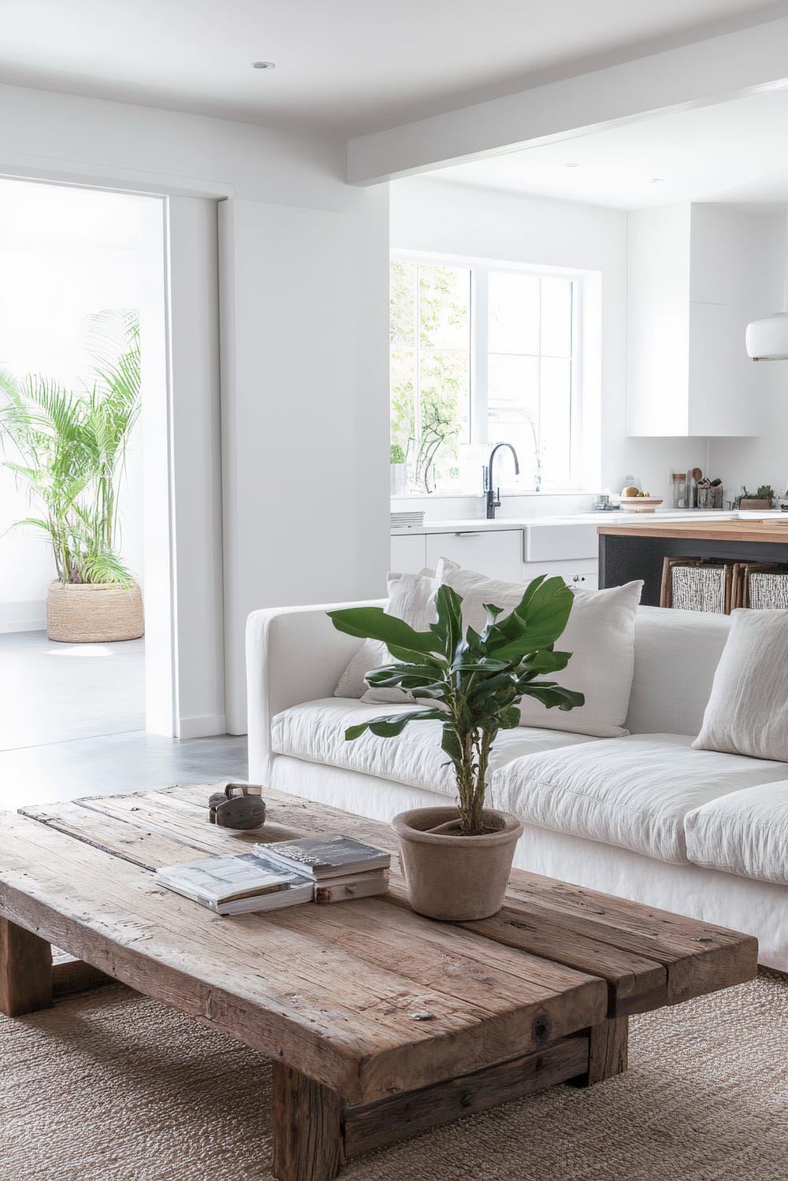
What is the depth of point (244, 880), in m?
2.195
